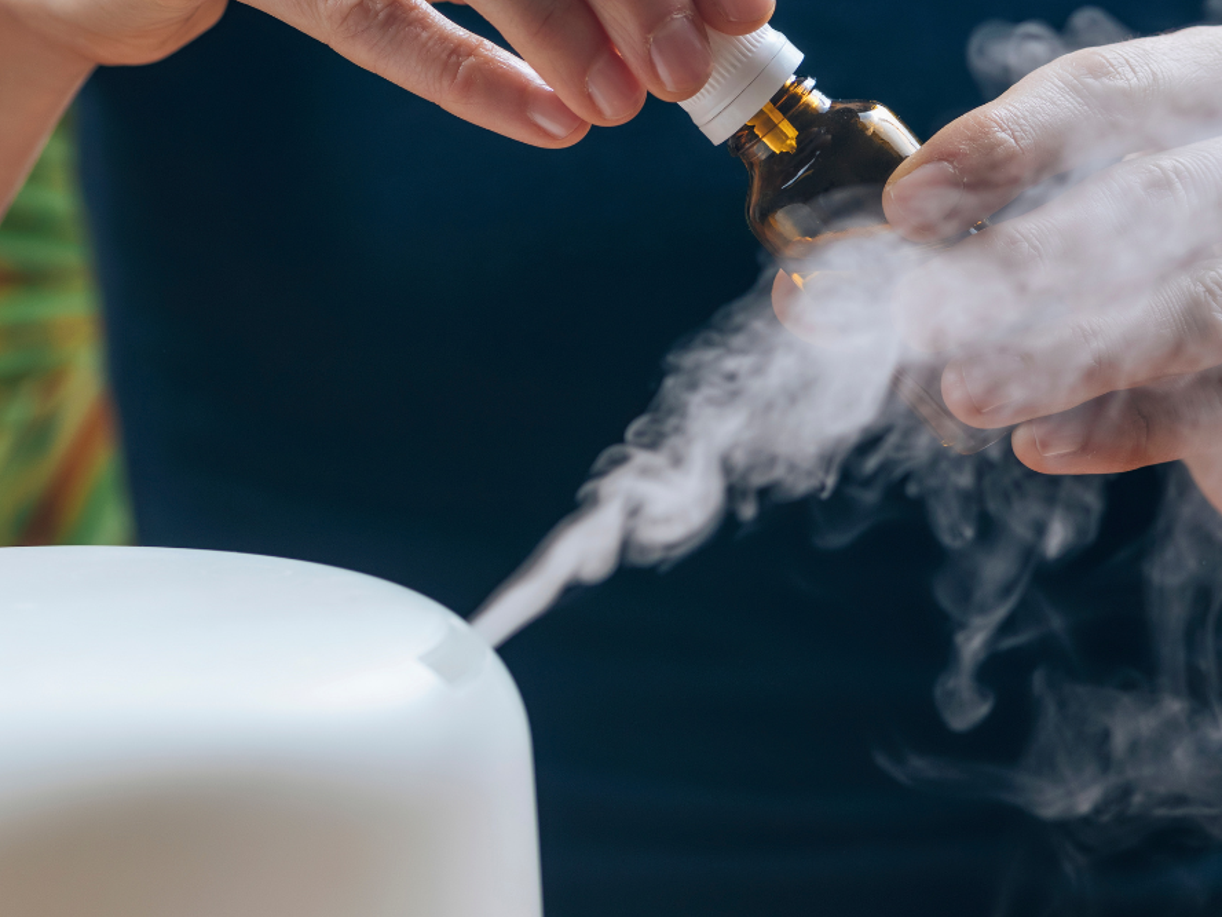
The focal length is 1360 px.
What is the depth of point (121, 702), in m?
0.17
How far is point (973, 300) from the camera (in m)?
0.22
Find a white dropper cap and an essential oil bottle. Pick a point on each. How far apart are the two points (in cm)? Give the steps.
White dropper cap: at (741, 80), depth ≈ 22.3 cm
Essential oil bottle: at (815, 175), depth ≈ 23.4 cm
Offset across the image ≈ 1.9 cm
Depth offset = 23.4 − 22.3 = 1.1 cm
Distance = √(offset across the image² + depth offset²) = √(1.9² + 1.1²) = 2.2 cm
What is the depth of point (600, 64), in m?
0.23
